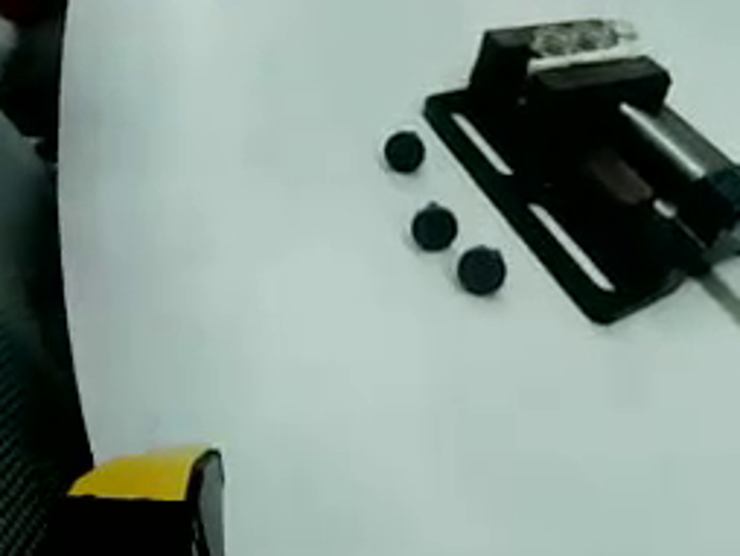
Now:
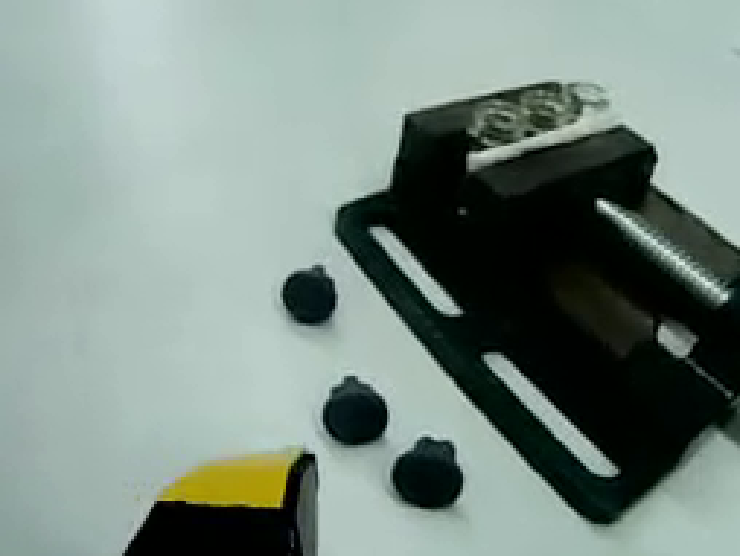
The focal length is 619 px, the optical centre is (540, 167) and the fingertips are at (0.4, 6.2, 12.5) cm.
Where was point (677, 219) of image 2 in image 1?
[682, 129]
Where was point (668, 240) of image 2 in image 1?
[671, 137]
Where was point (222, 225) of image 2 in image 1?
[328, 98]
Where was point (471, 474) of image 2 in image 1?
[511, 274]
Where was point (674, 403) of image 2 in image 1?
[660, 243]
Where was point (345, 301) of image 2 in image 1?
[430, 157]
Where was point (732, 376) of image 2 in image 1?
[705, 233]
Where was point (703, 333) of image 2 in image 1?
[688, 202]
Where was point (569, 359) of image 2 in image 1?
[589, 212]
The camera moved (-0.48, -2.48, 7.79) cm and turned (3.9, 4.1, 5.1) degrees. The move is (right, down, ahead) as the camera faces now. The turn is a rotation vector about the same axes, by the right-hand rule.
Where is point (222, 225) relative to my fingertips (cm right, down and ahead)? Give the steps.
In image 1: (328, 98)
Lens distortion: too large to triangulate
Depth by eye ≈ 21.6 cm
Right of the camera ≈ -12.3 cm
Down from the camera ≈ 2.2 cm
Offset = (right, down, depth) - fingertips = (-12.3, 2.2, 21.6) - (0.4, 6.2, 12.5) = (-12.7, -4.0, 9.1) cm
Between the fingers? no
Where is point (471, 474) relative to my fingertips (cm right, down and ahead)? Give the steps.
In image 1: (511, 274)
Lens distortion: too large to triangulate
Depth by eye ≈ 15.7 cm
Right of the camera ≈ -1.9 cm
Down from the camera ≈ 8.6 cm
Offset = (right, down, depth) - fingertips = (-1.9, 8.6, 15.7) - (0.4, 6.2, 12.5) = (-2.3, 2.4, 3.2) cm
Between the fingers? no
